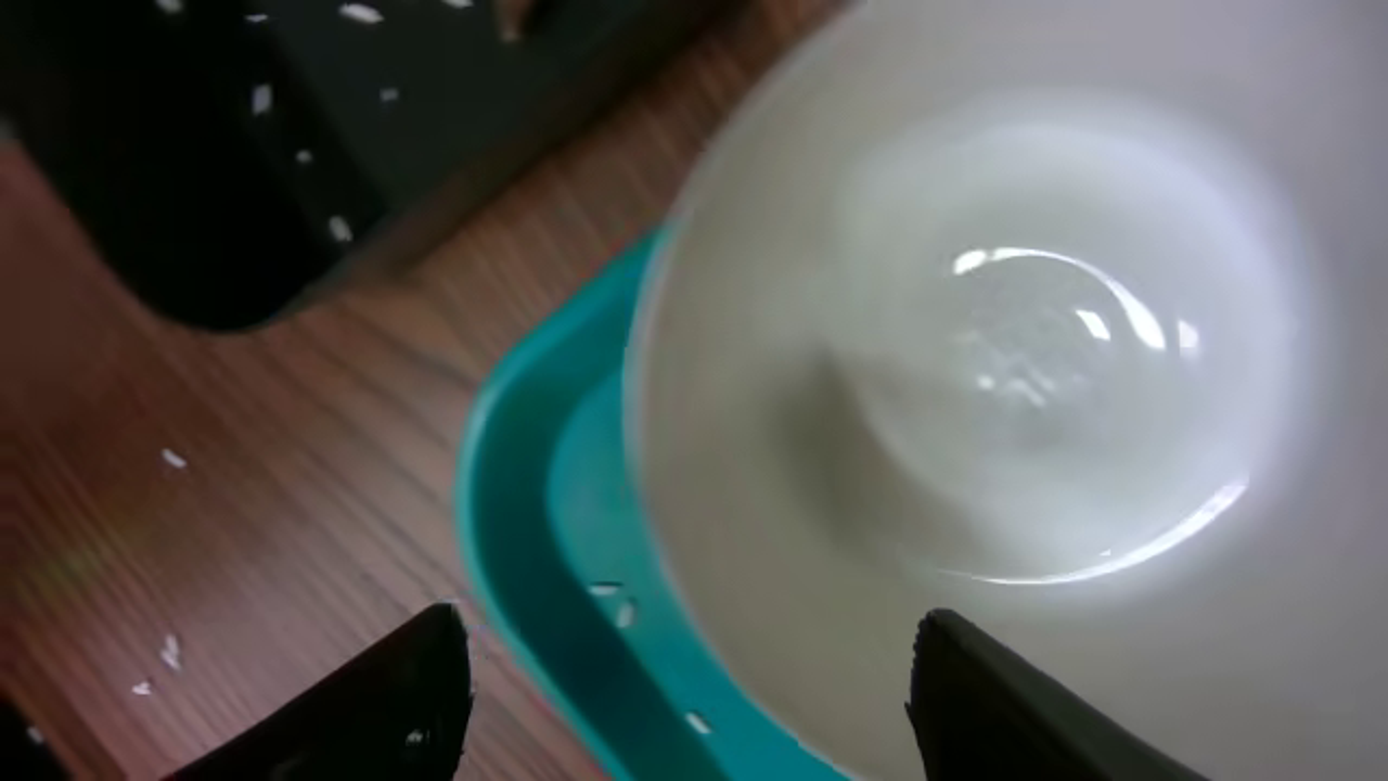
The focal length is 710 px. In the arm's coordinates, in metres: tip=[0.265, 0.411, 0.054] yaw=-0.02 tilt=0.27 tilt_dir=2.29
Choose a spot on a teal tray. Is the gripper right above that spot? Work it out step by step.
Teal tray: pixel (560, 560)
Where the gripper would land: (697, 613)
Error right in the image ~ -0.040 m
Error up in the image ~ -0.019 m (measured in the arm's xy plane; from this camera angle, the point appears above the landing spot)
Image right, in the arm's axes = (cos(yaw), sin(yaw)) = (cos(-0.02), sin(-0.02)) = (1.000, -0.020)
Image up, in the arm's axes = (-sin(yaw), cos(yaw)) = (0.020, 1.000)
Move = error right * image right + error up * image up = -0.040 * (1.000, -0.020) + (-0.019) * (0.020, 1.000) = (-0.040, -0.018) m
New position = tip + move = (0.265, 0.411) + (-0.040, -0.018) = (0.225, 0.393) m
Distance to move = sqrt((-0.040)**2 + (-0.018)**2) = 0.044 m
Lined up (within 0.02 m)? 0.044 >= 0.02, so no
